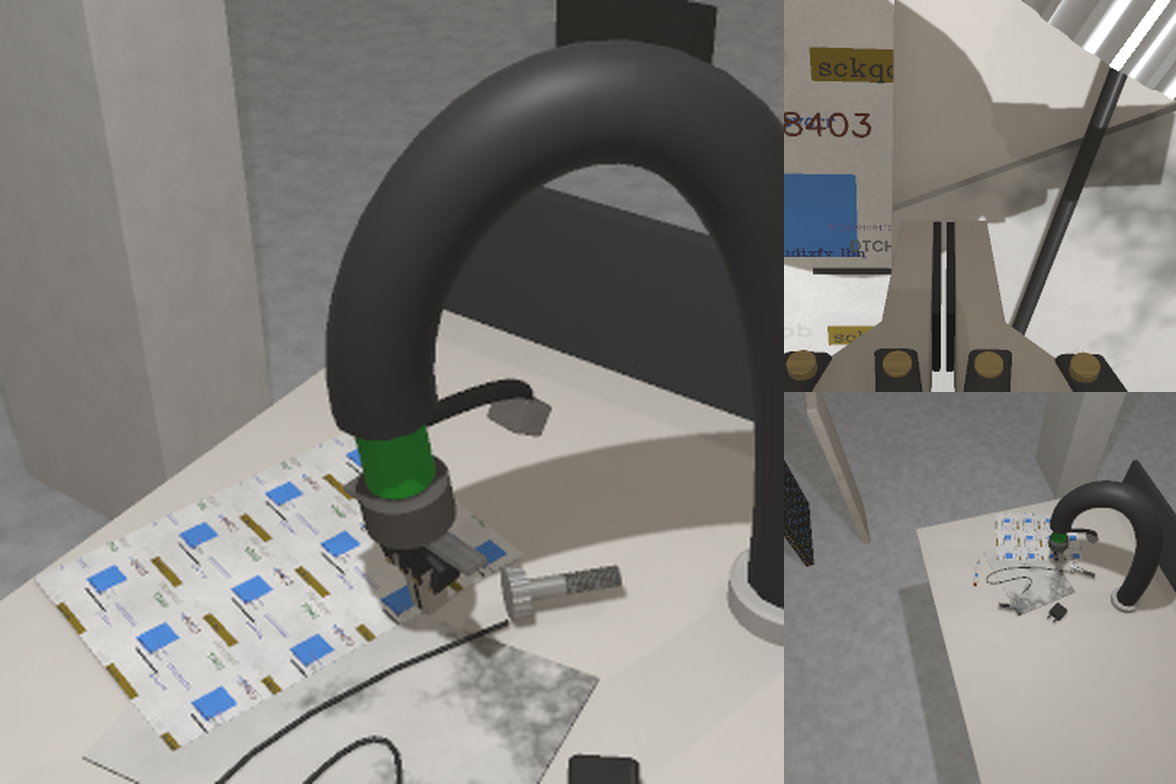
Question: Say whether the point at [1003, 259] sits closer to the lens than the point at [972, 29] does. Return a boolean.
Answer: False

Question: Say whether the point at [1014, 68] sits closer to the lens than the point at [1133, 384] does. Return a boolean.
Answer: True

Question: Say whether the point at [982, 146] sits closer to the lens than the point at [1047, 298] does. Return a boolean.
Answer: True

